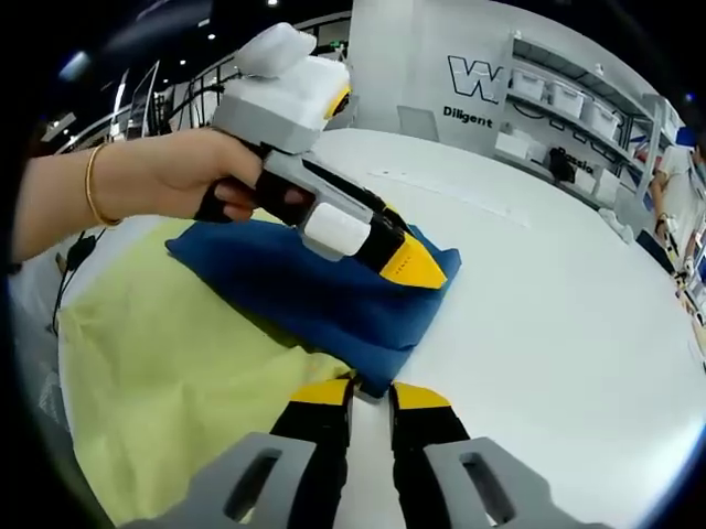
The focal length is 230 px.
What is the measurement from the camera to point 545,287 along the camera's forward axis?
194 mm

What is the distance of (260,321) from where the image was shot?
0.145 metres

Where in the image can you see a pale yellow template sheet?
[154,364]

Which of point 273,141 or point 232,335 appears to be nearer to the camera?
point 273,141

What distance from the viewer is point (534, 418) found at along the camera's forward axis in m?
0.098

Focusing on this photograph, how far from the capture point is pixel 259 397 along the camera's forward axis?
10.4 cm

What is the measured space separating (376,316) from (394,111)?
263.6cm

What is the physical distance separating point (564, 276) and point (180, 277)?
0.423 m

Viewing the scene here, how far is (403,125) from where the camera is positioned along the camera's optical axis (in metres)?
1.515

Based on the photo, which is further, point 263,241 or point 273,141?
point 263,241

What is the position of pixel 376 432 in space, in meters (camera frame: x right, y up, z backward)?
(0.005, -0.081, -0.100)

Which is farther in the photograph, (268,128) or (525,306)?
(525,306)

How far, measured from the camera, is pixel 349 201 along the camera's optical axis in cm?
11.7

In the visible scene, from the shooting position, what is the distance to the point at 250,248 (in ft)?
0.646

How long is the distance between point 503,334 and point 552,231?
0.950 feet

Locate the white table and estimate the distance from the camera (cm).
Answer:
(552, 320), 16.0 cm

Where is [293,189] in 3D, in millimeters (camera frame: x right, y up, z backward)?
(-36, 44, -107)

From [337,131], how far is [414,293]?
91.7 cm

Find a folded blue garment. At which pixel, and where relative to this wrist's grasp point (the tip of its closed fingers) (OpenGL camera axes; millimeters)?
(331, 293), offset (-36, 43, -35)

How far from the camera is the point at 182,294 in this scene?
153 mm
